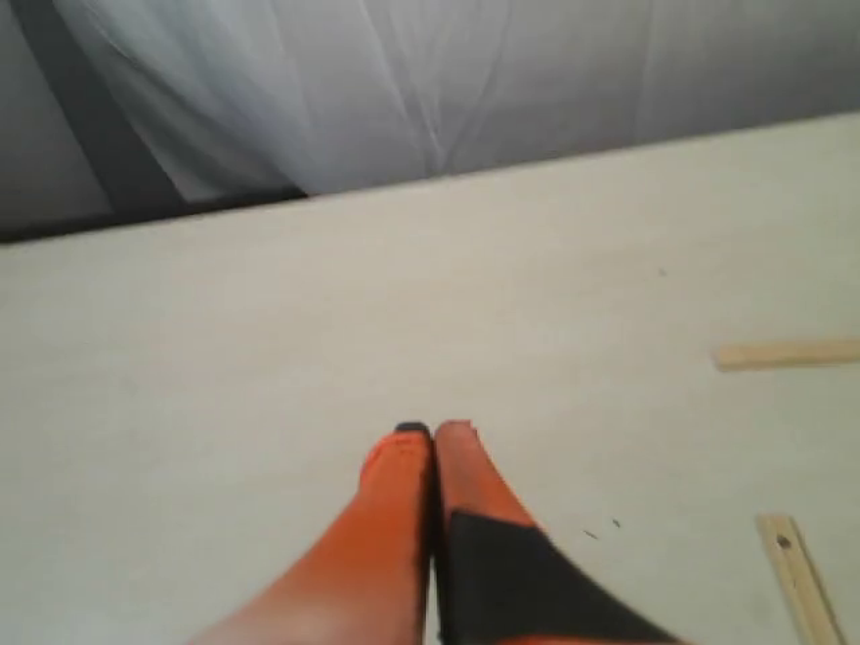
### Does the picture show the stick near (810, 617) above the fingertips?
No.

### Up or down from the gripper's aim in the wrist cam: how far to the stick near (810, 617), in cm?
Down: 21.8 centimetres.

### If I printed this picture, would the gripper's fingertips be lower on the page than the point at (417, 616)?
No.

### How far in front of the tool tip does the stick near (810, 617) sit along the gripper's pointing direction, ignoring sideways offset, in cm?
About 17.4 centimetres.

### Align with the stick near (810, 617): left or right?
Right.

